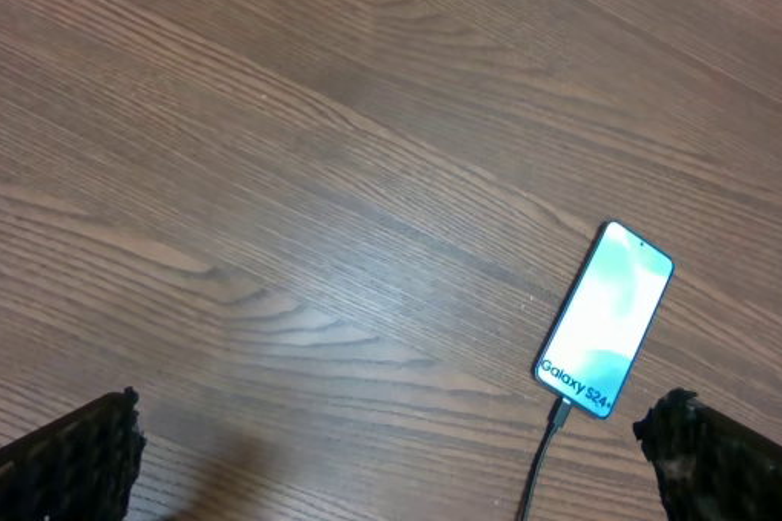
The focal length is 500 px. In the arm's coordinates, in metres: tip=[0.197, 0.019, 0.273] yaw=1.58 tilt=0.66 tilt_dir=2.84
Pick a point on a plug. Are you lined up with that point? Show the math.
Plug: pixel (558, 420)
Where the gripper would land if lowered straight down: (287, 355)
Offset right in the image ~ 0.217 m
Offset up in the image ~ -0.053 m
Image right, in the arm's axes = (cos(yaw), sin(yaw)) = (cos(1.58), sin(1.58)) = (-0.009, 1.000)
Image up, in the arm's axes = (-sin(yaw), cos(yaw)) = (-1.000, -0.009)
Move = offset right * image right + offset up * image up = 0.217 * (-0.009, 1.000) + (-0.053) * (-1.000, -0.009) = (0.051, 0.217) m
Goal = tip + move = (0.197, 0.019) + (0.051, 0.217) = (0.248, 0.236) m
Length of the move = sqrt(0.051**2 + 0.217**2) = 0.223 m
Lined up (within 0.02 m)? 0.223 >= 0.02, so no
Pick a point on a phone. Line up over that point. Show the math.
Phone: pixel (604, 321)
Where the gripper would land if lowered straight down: (287, 355)
Offset right in the image ~ 0.261 m
Offset up in the image ~ 0.028 m
Image right, in the arm's axes = (cos(yaw), sin(yaw)) = (cos(1.58), sin(1.58)) = (-0.009, 1.000)
Image up, in the arm's axes = (-sin(yaw), cos(yaw)) = (-1.000, -0.009)
Move = offset right * image right + offset up * image up = 0.261 * (-0.009, 1.000) + 0.028 * (-1.000, -0.009) = (-0.030, 0.261) m
Goal = tip + move = (0.197, 0.019) + (-0.030, 0.261) = (0.167, 0.280) m
Length of the move = sqrt((-0.030)**2 + 0.261**2) = 0.263 m
Lined up already (within 0.02 m)? 0.263 >= 0.02, so no
